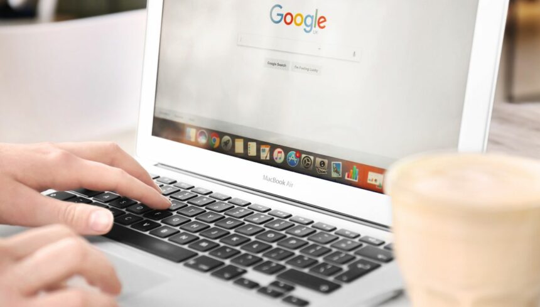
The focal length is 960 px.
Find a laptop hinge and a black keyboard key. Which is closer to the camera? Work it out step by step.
Laptop hinge: pixel (277, 197), depth ≈ 68.6 cm
Black keyboard key: pixel (149, 243), depth ≈ 60.4 cm
Comparison: 60.4 < 68.6
Answer: black keyboard key
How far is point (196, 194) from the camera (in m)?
0.686
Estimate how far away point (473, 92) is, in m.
0.599
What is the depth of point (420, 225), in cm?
44.9
